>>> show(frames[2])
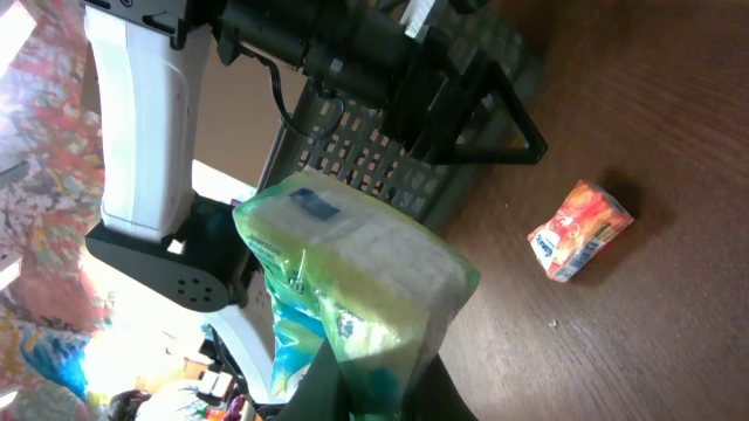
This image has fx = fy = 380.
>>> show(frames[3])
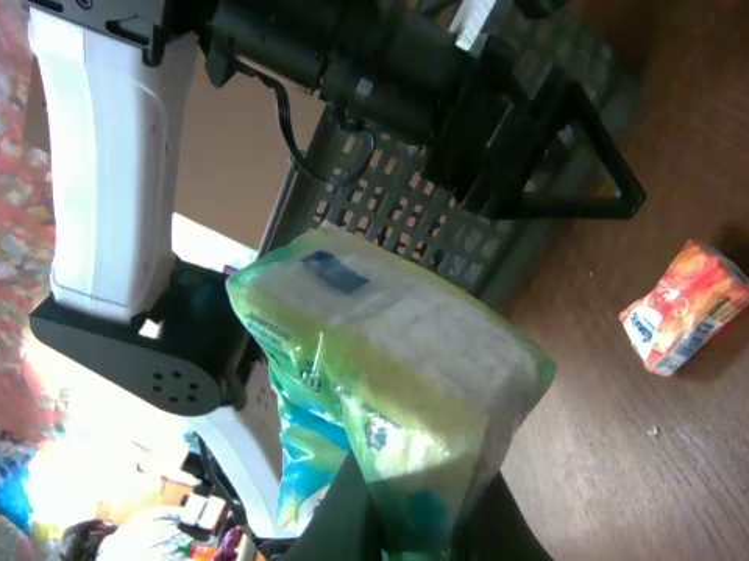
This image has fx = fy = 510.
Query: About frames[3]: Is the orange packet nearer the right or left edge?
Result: right
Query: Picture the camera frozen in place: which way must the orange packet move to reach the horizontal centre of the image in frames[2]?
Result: left
